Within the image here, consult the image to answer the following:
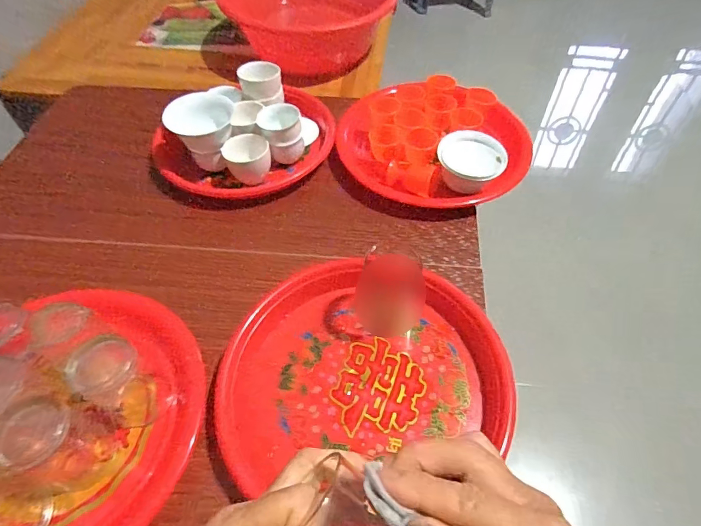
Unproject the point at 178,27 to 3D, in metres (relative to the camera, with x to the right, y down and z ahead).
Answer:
(-0.359, -0.495, 0.918)

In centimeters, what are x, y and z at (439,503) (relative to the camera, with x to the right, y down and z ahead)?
(4.1, 11.0, 19.5)

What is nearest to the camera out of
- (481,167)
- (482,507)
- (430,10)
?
(482,507)

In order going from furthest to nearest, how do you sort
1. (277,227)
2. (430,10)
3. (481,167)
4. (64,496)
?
(430,10) → (277,227) → (481,167) → (64,496)

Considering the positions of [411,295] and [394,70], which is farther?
[394,70]

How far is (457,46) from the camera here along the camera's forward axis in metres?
2.213

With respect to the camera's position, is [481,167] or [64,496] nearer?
[64,496]

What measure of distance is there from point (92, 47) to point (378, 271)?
783 mm

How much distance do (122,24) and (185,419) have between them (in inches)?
35.29

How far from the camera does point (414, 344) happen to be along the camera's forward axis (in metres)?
0.424

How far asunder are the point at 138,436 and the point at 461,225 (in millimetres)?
399

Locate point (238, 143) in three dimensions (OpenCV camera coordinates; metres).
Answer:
(-0.140, -0.150, 0.548)

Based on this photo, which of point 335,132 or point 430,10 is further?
point 430,10

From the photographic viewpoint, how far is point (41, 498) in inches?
13.98

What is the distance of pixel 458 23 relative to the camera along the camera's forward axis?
215.1cm

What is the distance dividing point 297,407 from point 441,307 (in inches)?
6.79

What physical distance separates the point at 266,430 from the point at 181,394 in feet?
0.291

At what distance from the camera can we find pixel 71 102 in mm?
655

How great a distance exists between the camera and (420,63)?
2.263 meters

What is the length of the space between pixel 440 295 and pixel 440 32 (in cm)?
213.8

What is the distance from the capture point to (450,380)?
1.317 feet

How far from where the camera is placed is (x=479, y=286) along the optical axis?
18.38 inches

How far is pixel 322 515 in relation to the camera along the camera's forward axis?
0.236 metres
